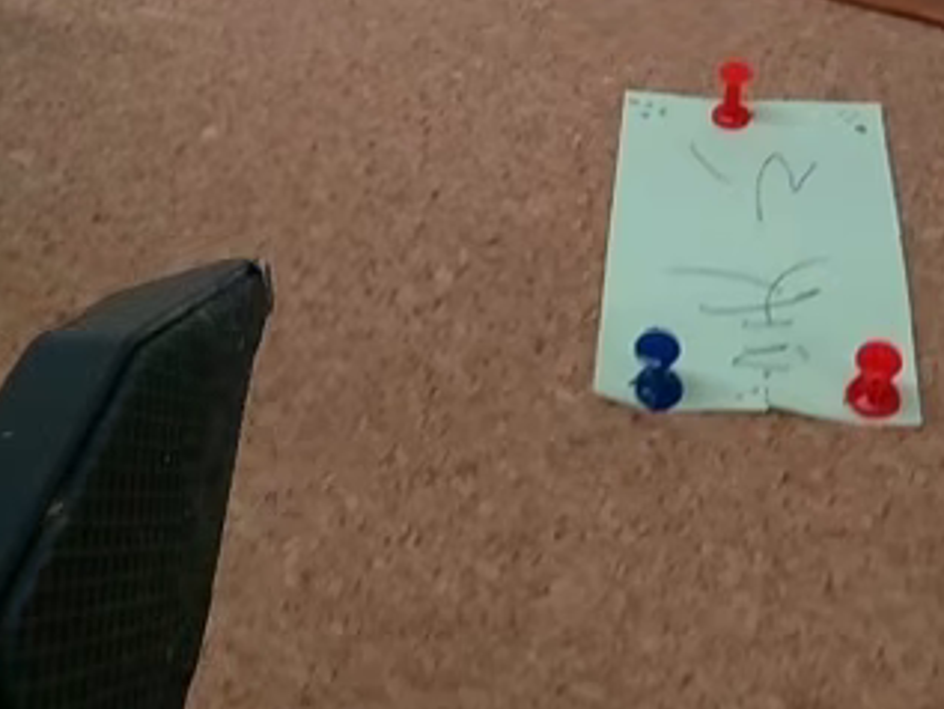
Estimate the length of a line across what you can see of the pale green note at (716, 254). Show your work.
True size ≈ 5.0 cm
Opposite edges: (609, 248), (904, 266)
Apparent size = √((904 - 609)² + (266 - 248)²) = 296 px
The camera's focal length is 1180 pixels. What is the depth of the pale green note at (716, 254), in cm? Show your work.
Depth = focal length × true size / apparent size = 1180 × 5.0 / 296 = 19.9 cm
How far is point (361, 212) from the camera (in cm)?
21.0
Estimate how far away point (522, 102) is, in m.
0.23
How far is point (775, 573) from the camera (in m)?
0.16
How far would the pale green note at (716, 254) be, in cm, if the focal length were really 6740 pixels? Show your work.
Depth = focal length × true size / apparent size = 6740 × 5.0 / 296 = 113.9 cm
